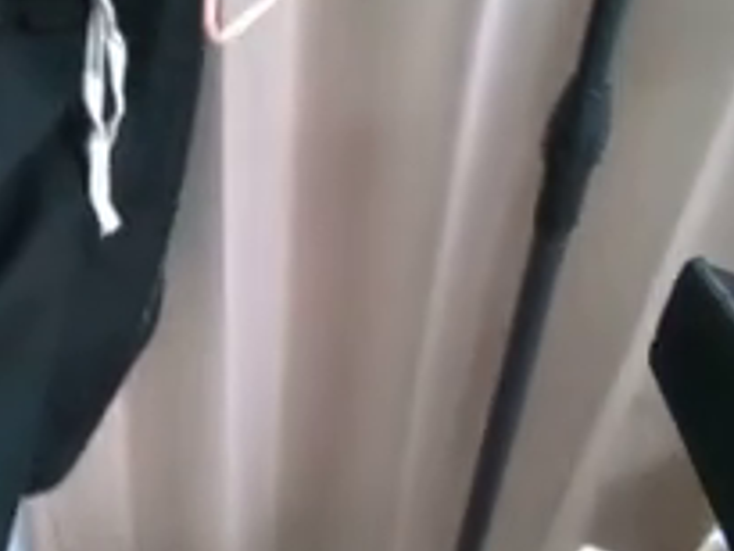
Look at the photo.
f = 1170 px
Operator: The point at (x=69, y=284) or the point at (x=477, y=381), which one's closer?
Robot: the point at (x=69, y=284)
Operator: Please tell me the depth of the point at (x=352, y=427) as seen from the camera. A rough figure will do.
Robot: ~113 cm
Operator: Less than 40 cm from the camera: is that where the point at (x=80, y=187) is?
Robot: no
Operator: What is the distance between the camera and the point at (x=449, y=59)? A rough figure will do.
Robot: ~87 cm
Operator: I need to know which of the point at (x=488, y=62) and the point at (x=510, y=216) is farther from the camera.
Robot: the point at (x=510, y=216)
Operator: need distance the point at (x=488, y=62) to the point at (x=449, y=59)
A rough figure will do.
Robot: ~3 cm
